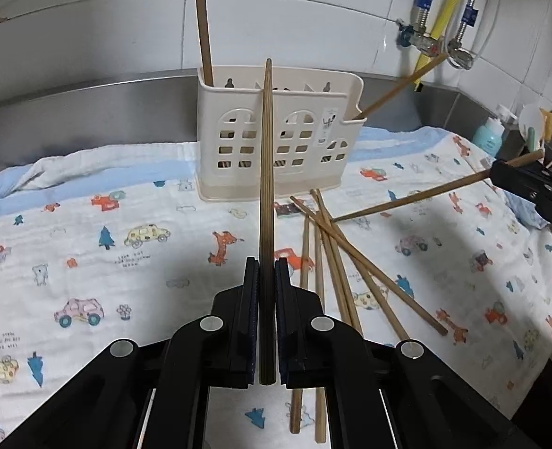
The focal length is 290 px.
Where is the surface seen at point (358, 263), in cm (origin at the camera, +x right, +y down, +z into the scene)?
(9.0, 4.3, 30.8)

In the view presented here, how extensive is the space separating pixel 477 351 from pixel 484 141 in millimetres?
457

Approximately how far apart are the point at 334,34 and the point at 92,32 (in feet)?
1.140

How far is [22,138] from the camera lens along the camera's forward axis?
0.257 meters

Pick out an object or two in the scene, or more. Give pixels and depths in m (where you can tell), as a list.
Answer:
- cream holder (278, 133)
- printed cloth (75, 246): 0.254 m
- chopstick (420, 197)

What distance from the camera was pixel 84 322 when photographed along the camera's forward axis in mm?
209

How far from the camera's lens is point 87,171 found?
309mm

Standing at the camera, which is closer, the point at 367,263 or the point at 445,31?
the point at 367,263

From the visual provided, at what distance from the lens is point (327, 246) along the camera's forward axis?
315 mm

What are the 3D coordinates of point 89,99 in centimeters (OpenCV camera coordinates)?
(-22.5, -14.5, 27.4)

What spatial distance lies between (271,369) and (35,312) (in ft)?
0.797

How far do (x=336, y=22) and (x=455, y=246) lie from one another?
0.375 metres

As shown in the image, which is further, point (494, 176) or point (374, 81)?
point (374, 81)

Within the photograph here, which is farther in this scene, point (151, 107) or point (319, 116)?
point (151, 107)

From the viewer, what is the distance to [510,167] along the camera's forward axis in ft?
0.513

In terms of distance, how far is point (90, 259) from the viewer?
0.250 metres

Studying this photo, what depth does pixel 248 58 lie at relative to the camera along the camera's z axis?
35.6 cm

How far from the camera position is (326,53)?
394mm
